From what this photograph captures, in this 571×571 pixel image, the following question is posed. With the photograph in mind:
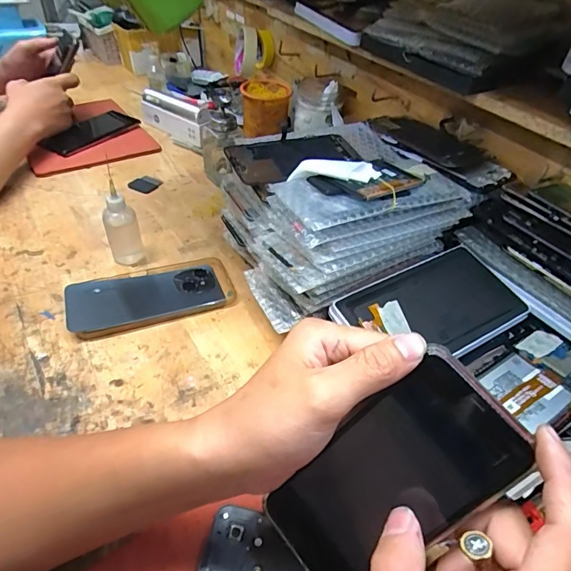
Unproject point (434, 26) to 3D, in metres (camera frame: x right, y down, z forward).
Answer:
(0.155, -0.269, 0.440)

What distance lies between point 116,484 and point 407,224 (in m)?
0.315

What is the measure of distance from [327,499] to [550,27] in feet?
1.477

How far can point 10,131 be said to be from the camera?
0.587 meters

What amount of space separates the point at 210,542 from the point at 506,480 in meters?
0.200

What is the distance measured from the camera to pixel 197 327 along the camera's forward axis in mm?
449

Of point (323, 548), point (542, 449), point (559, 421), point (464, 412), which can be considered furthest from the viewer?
point (559, 421)

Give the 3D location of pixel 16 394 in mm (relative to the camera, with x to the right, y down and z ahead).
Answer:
(-237, 96, 374)

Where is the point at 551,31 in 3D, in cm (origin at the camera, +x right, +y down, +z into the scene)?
(24.7, -23.6, 39.3)

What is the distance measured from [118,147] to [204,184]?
178mm

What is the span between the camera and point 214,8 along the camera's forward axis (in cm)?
86.8

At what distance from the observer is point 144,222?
0.569m

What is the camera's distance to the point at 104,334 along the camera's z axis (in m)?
0.428

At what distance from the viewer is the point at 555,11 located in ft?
1.333

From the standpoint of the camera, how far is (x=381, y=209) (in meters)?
0.380

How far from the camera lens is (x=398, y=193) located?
0.389 m

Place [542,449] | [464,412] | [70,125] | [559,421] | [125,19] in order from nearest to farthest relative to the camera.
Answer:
1. [542,449]
2. [464,412]
3. [559,421]
4. [70,125]
5. [125,19]

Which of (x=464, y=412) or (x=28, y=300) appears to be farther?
(x=28, y=300)

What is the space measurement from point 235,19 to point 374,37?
0.456 metres

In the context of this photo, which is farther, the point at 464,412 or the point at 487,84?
the point at 487,84

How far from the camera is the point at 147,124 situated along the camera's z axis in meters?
0.776

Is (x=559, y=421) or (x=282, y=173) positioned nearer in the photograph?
(x=559, y=421)

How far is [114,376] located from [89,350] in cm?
4.3
